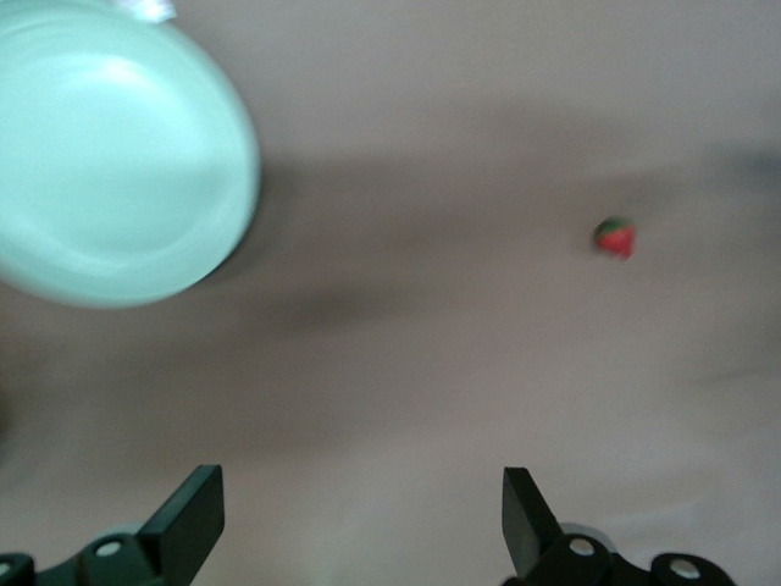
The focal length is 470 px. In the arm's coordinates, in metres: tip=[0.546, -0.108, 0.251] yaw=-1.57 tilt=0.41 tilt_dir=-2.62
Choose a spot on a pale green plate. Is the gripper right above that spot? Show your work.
Pale green plate: at (131, 159)
Where the gripper would land: (314, 245)
Error right in the picture ≈ -0.122 m
Error up in the picture ≈ 0.076 m
Picture right, in the arm's axes = (cos(yaw), sin(yaw)) = (cos(-1.57), sin(-1.57)) = (0.001, -1.000)
Picture up, in the arm's axes = (-sin(yaw), cos(yaw)) = (1.000, 0.001)
Move = error right × picture right + error up × picture up = -0.122 × (0.001, -1.000) + 0.076 × (1.000, 0.001) = (0.076, 0.122) m
Target = tip + move = (0.546, -0.108) + (0.076, 0.122) = (0.622, 0.014) m
Length of the move = √(0.076² + 0.122²) = 0.144 m
Lined up (within 0.02 m)? 0.144 ≥ 0.02, so no
